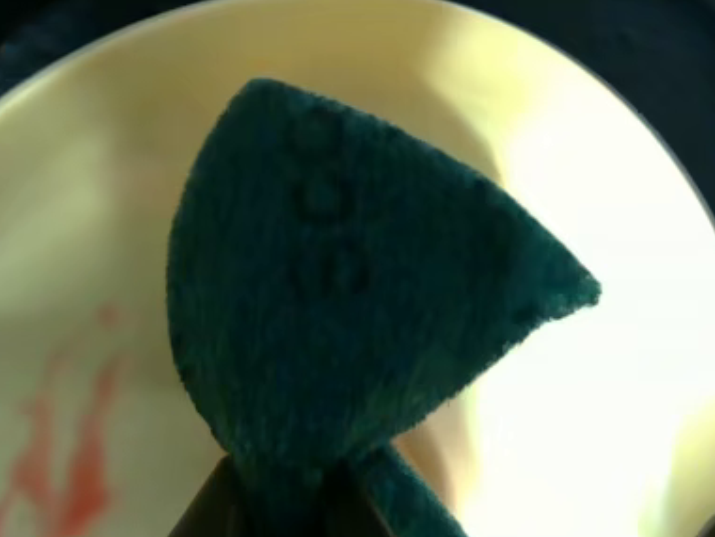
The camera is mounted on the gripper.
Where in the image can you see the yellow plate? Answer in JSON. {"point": [578, 423]}
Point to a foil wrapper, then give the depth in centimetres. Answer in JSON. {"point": null, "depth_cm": null}
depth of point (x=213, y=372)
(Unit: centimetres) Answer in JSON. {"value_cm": 8.0}
